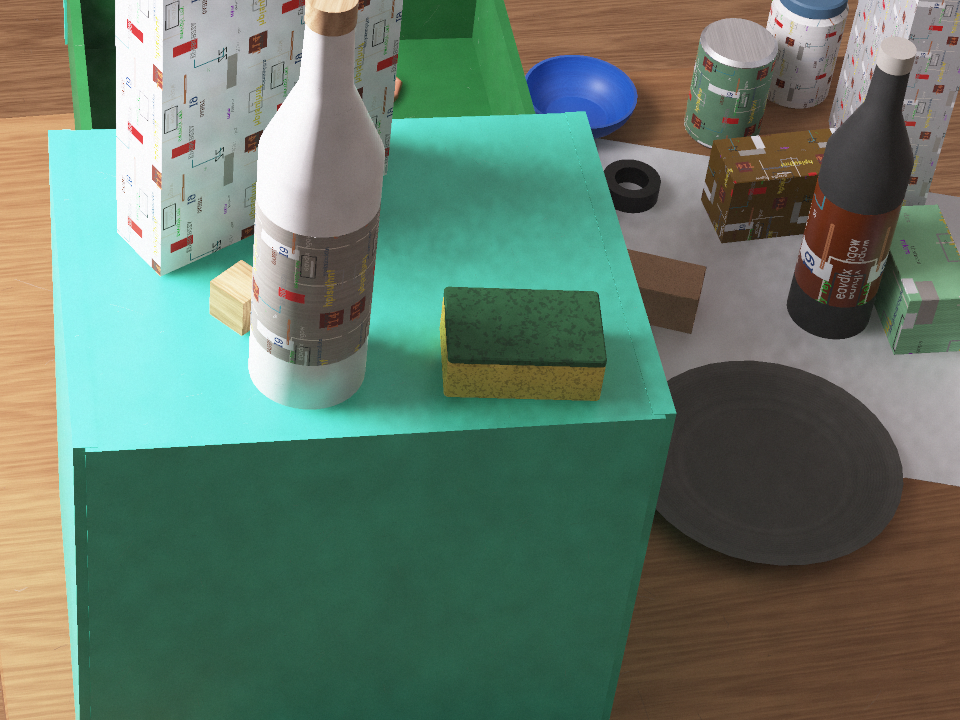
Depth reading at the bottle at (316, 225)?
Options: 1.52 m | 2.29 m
1.52 m
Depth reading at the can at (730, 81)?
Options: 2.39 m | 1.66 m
2.39 m
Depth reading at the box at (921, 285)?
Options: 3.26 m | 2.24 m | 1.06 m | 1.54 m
2.24 m
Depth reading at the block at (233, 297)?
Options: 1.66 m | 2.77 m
1.66 m
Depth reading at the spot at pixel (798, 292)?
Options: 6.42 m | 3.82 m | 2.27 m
2.27 m
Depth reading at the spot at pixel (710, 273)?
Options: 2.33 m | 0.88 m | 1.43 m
2.33 m
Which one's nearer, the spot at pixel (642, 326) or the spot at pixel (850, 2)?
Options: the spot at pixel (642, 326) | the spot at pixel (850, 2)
the spot at pixel (642, 326)
